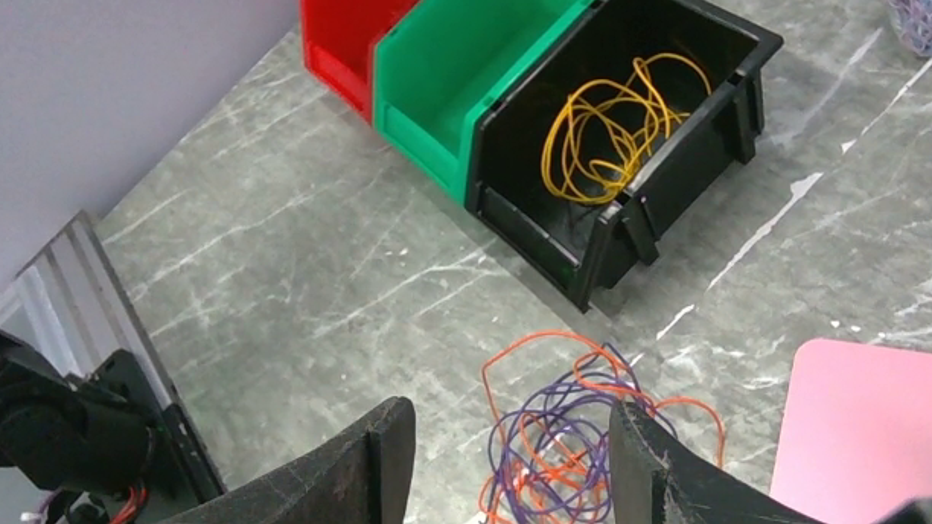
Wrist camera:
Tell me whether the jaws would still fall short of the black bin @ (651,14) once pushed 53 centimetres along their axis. no
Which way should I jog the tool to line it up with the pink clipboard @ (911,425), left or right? right
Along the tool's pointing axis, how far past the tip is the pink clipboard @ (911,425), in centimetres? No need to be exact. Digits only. 10
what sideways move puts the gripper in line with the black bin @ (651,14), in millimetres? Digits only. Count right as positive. +77
